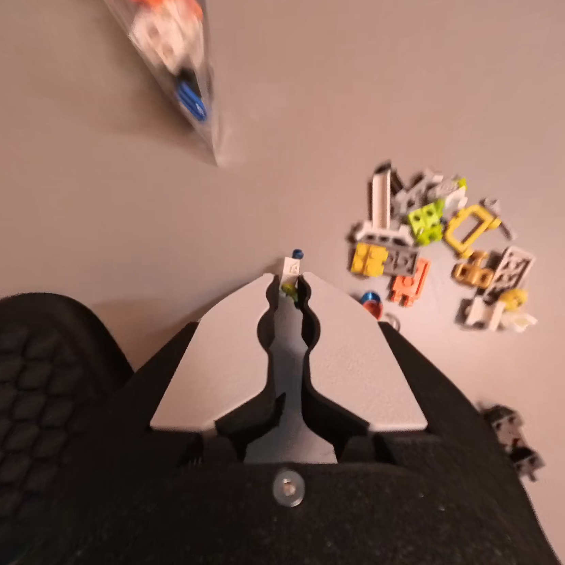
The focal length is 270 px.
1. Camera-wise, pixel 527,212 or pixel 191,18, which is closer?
Pixel 191,18
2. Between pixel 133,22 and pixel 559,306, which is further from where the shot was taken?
Pixel 559,306
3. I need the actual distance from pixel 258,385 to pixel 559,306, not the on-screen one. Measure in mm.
194 mm
